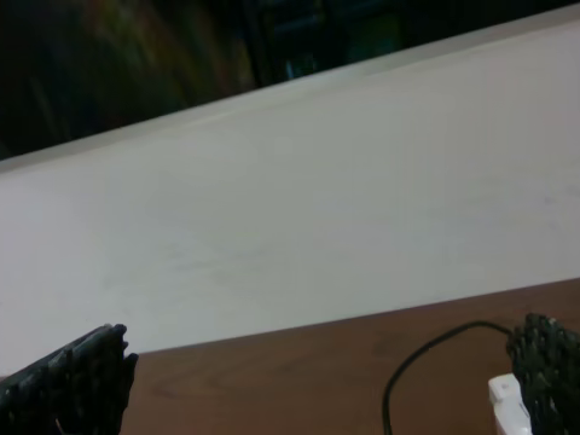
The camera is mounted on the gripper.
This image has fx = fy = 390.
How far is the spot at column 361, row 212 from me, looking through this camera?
Approximately 58.7cm.
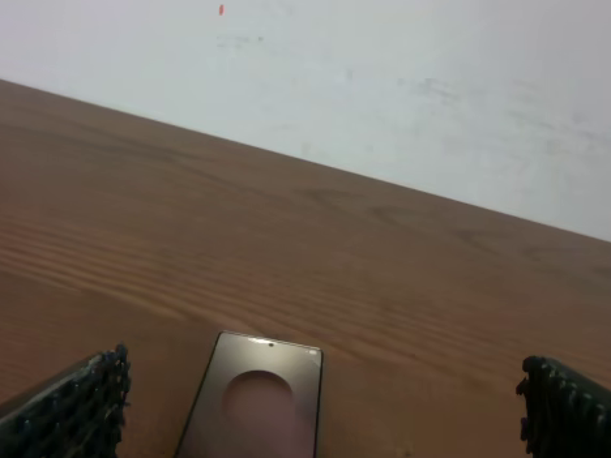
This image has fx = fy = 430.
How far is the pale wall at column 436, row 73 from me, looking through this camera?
Approximately 53.0cm.
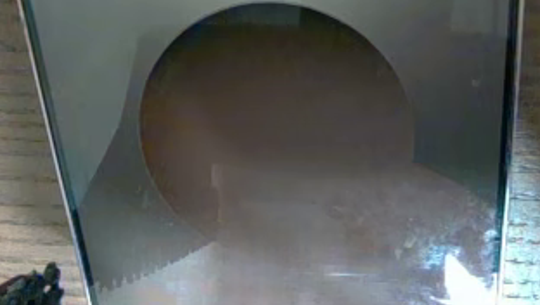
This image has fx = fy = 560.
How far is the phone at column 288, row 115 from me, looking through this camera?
Approximately 9.2cm.
